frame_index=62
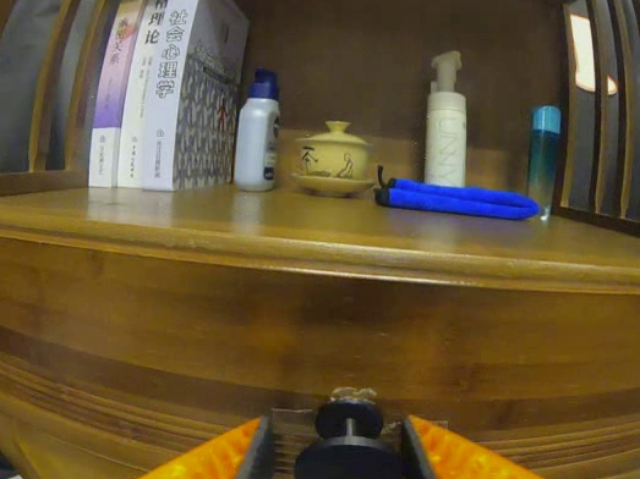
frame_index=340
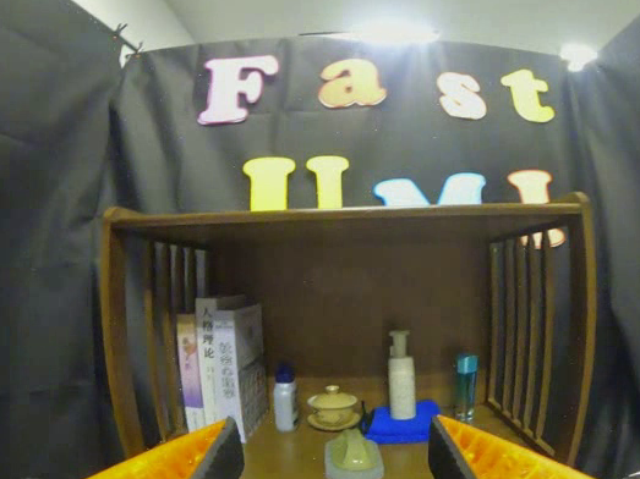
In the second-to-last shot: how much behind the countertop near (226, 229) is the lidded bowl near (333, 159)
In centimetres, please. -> 20.6 centimeters
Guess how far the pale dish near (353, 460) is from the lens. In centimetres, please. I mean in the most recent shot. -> 42.9 centimeters
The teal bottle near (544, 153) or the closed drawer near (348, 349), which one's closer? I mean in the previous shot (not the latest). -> the closed drawer
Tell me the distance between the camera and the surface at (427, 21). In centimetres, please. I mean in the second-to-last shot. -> 44.3 centimeters
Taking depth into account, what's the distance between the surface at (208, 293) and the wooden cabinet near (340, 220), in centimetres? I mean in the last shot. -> 40.2 centimeters
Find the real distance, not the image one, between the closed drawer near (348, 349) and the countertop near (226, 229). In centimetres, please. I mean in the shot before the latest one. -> 7.5 centimeters
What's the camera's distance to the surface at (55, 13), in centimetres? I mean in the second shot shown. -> 96.2 centimeters
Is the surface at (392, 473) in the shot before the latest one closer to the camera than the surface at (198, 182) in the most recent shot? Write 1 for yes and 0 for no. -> 1
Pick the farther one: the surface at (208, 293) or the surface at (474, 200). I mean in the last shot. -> the surface at (474, 200)
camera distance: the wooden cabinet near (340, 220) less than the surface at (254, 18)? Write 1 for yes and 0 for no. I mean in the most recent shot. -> 1
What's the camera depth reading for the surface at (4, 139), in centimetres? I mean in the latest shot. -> 78.1 centimeters
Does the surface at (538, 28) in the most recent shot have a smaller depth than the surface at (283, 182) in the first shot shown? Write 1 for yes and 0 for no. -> 0
